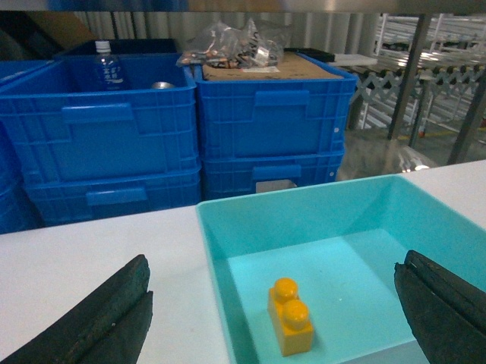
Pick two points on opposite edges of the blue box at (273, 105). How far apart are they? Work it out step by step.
Physical size ≈ 30.3 cm
Edges: (199, 111), (348, 101)
Size in pixels = √((348 - 199)² + (111 - 101)²) = 149 px
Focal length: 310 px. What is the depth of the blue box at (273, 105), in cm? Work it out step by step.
Distance from the camera = focal length × physical size / size in pixels = 310 × 30.3 / 149 = 63.0 cm
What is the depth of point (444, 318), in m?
0.083
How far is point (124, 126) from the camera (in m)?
0.518
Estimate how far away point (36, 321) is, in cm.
36.5
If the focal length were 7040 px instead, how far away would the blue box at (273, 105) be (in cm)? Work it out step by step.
Distance from the camera = focal length × physical size / size in pixels = 7040 × 30.3 / 149 = 1431.6 cm
